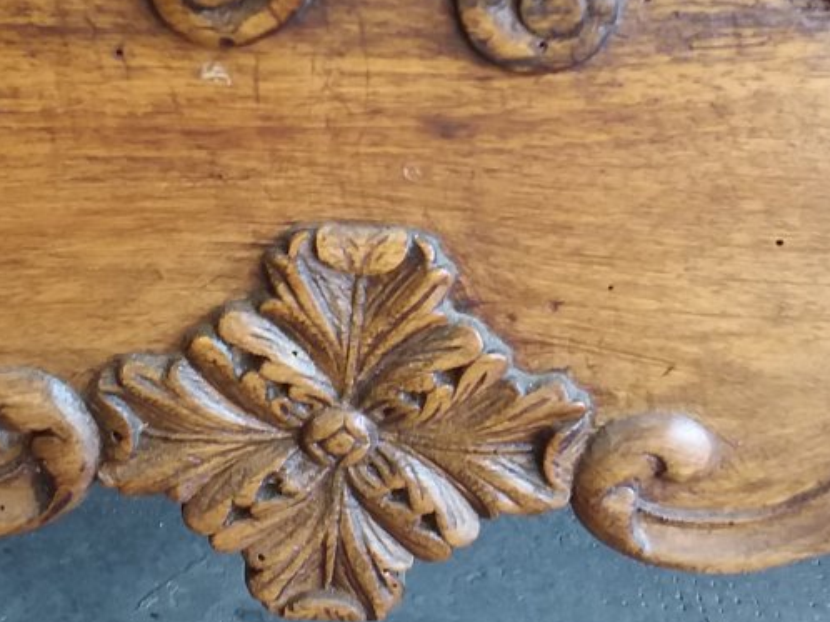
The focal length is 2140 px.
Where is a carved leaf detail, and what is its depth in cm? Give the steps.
Location: (340, 424)
Edge pixels: (109, 436), (589, 412)
Size in the image = √((589 − 109)² + (436 − 412)²) = 481 px
Physical size ≈ 9.9 cm
Distance = focal length × physical size ÷ size in the image = 2140 × 9.9 ÷ 481 = 44.0 cm
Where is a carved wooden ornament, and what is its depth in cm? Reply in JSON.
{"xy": [334, 312], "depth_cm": 42.7}
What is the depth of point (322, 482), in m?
0.450
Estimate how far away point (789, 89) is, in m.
0.401
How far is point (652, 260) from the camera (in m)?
0.419
